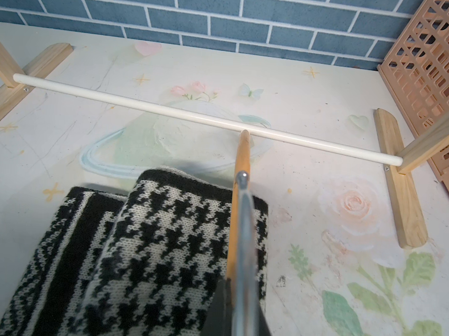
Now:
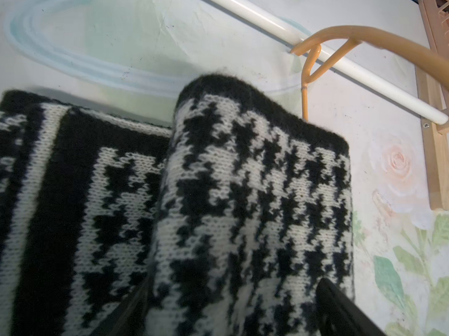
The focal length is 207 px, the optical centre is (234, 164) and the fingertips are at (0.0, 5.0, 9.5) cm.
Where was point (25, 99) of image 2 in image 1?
[77, 190]
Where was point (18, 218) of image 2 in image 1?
[60, 248]
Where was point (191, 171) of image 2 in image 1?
[123, 217]
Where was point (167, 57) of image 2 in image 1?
[157, 156]
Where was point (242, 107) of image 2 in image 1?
[160, 184]
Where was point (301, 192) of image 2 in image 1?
[208, 232]
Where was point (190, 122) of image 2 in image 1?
[131, 194]
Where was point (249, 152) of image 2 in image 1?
[161, 207]
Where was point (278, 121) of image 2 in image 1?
[190, 189]
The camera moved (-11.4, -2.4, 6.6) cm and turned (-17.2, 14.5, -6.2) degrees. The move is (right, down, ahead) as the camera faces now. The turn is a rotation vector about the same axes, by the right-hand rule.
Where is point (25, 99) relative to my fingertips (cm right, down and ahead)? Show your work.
Same point in image 1: (77, 190)
Lens distortion: small
Corrected for the turn = (77, 190) rotated by (17.2, -14.5, 6.2) degrees = (-32, 99)
Parallax in x = -32 - 25 = -57 px
Pixels from centre = -32 - 234 = -266 px
Depth = (focal length * move right - pixels from centre * move ahead) / parallax = (207 * (-11.4) - (-266) * 6.6) / (-57) = (-2359.8 - (-1755.6)) / (-57) = -604.2 / (-57) = 10.6 cm
Right of the camera = (x - centre x) * depth / focal length = (25 - 234) * 10.6 / 207 = -10.7 cm
Down from the camera = (y - centre y) * depth / focal length = (99 - 164) * 10.6 / 207 = -3.3 cm
Offset = (right, down, depth) - fingertips = (-10.7, -3.3, 10.6) - (0.0, 5.0, 9.5) = (-10.7, -8.3, 1.1) cm
Would closing now pinch that exact spot? no
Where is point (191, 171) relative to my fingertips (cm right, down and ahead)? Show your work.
Same point in image 1: (123, 217)
Lens distortion: small
Corrected for the turn = (123, 217) rotated by (17.2, -14.5, 6.2) degrees = (44, 140)
Parallax in x = 44 - 191 = -147 px
Pixels from centre = 44 - 234 = -190 px
Depth = (focal length * move right - pixels from centre * move ahead) / parallax = (207 * (-11.4) - (-190) * 6.6) / (-147) = (-2359.8 - (-1254)) / (-147) = -1105.8 / (-147) = 7.5 cm
Right of the camera = (x - centre x) * depth / focal length = (191 - 234) * 7.5 / 207 = -1.6 cm
Down from the camera = (y - centre y) * depth / focal length = (171 - 164) * 7.5 / 207 = 0.3 cm
Offset = (right, down, depth) - fingertips = (-1.6, 0.3, 7.5) - (0.0, 5.0, 9.5) = (-1.6, -4.7, -2.0) cm
Would closing now pinch that exact spot? no
